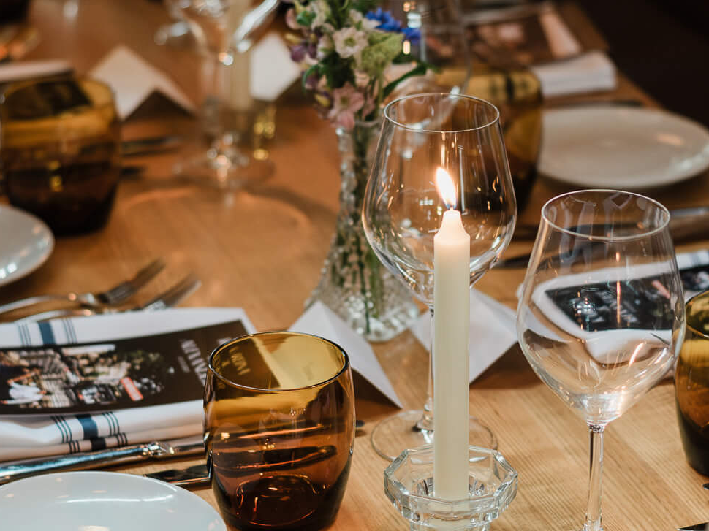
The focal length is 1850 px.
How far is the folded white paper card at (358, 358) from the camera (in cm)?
126.2
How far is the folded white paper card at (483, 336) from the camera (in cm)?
130.7
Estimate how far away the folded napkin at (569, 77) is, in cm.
179.2
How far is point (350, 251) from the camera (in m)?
1.348
